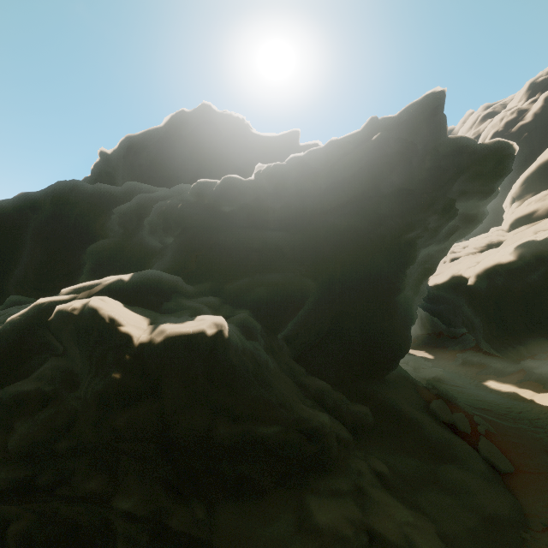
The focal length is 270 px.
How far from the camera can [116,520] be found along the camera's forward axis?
6473 mm

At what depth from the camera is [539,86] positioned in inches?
1859

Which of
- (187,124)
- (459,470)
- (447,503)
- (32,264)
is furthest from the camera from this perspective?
(187,124)

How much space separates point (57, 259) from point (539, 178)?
168 feet

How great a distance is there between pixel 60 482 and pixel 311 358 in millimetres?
9392

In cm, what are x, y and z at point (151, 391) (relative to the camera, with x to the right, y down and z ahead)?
(-307, 295, 686)

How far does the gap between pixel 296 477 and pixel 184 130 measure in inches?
1928

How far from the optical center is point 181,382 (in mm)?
6668

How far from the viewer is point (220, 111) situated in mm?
46625

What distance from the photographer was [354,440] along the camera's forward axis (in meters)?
10.2

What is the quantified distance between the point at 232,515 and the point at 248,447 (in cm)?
163

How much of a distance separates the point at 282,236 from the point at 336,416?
33.6ft

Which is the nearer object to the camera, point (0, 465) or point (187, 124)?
point (0, 465)

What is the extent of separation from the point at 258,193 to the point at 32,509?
16908mm

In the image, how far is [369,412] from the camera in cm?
1111

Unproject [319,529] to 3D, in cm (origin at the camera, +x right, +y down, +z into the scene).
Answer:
(111, 622, 666)

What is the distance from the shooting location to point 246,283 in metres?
13.0

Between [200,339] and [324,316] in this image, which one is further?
[324,316]

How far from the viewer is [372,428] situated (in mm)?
11047

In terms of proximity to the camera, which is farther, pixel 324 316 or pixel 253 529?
pixel 324 316

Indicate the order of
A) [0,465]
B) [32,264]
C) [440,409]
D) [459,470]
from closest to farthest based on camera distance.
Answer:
[0,465] → [459,470] → [440,409] → [32,264]

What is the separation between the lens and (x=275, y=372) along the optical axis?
9406 mm

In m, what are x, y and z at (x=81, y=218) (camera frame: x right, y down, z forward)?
(-16.88, -4.85, 24.06)
